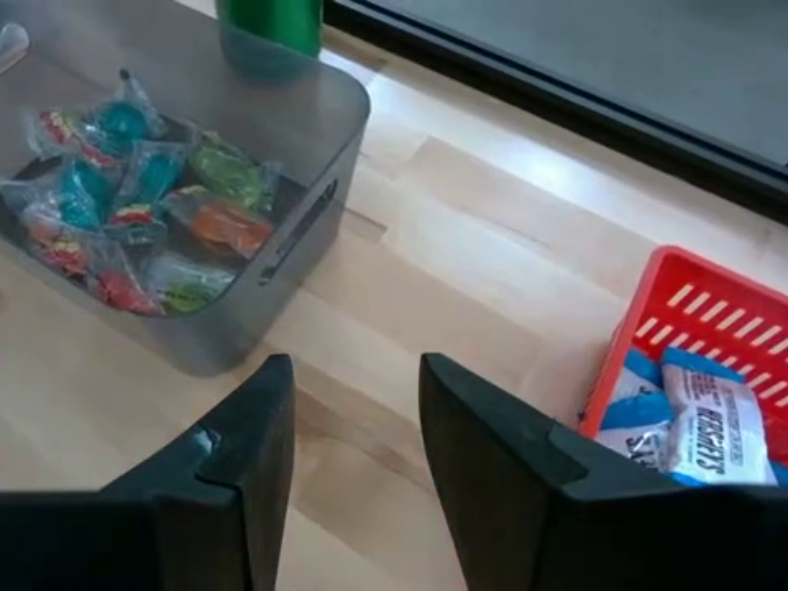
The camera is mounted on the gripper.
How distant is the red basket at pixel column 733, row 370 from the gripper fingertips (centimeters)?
The red basket at pixel column 733, row 370 is 20.6 centimeters away.
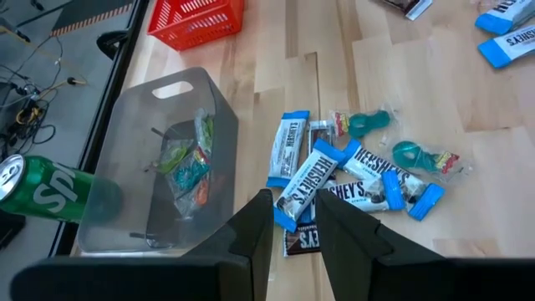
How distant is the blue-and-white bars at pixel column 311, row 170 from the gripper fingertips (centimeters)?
The blue-and-white bars at pixel column 311, row 170 is 16.1 centimeters away.
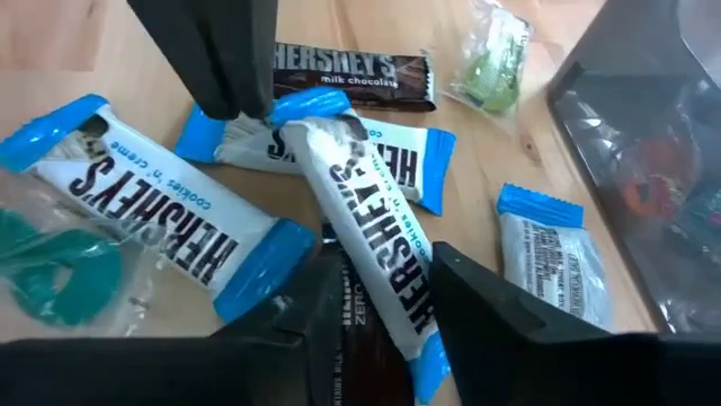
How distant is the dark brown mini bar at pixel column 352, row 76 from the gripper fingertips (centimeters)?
The dark brown mini bar at pixel column 352, row 76 is 7.5 centimeters away.
